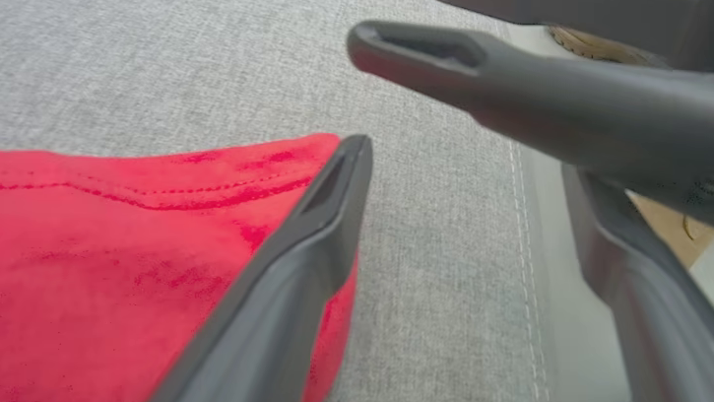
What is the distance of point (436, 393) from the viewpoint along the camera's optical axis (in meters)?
0.146

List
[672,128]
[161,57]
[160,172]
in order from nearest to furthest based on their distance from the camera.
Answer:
[672,128], [160,172], [161,57]

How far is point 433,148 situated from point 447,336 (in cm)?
7.5

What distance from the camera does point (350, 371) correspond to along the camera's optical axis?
14.2 centimetres

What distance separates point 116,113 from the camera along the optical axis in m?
0.175

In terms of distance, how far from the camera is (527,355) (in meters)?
0.164

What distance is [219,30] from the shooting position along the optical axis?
20.8 cm

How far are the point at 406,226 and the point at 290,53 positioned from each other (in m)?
0.092

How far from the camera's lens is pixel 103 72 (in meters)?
0.185

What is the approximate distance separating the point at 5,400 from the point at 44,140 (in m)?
0.092

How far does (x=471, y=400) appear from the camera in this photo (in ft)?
0.487

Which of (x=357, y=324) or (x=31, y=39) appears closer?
(x=357, y=324)

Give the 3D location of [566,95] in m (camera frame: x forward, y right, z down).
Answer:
(0.064, 0.030, -0.015)

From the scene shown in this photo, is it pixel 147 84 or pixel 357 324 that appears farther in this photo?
pixel 147 84

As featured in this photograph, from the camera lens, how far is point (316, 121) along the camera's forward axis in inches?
7.39

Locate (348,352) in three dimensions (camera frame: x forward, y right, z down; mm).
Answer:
(145, -2, 42)

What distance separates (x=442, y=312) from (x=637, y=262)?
0.095 metres

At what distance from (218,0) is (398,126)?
10.2cm

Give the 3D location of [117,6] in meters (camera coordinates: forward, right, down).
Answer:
(0.209, -0.098, -0.081)

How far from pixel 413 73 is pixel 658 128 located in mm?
39

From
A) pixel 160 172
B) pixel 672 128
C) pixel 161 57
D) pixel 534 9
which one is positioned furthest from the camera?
pixel 161 57

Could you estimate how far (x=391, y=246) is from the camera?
166 millimetres

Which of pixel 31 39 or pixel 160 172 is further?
pixel 31 39
